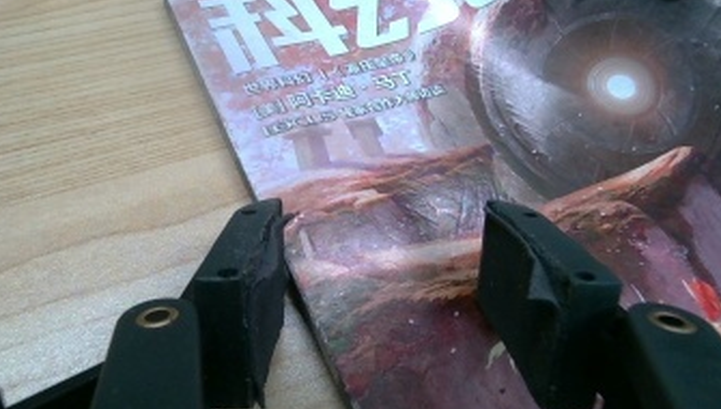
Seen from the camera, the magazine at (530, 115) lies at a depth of 0.147 meters.
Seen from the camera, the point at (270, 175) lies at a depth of 0.122 meters.
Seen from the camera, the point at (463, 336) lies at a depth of 0.093 meters.
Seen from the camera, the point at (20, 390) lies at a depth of 0.086 meters.
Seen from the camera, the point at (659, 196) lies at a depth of 0.134 meters.
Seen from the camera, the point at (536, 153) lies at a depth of 0.139 meters.
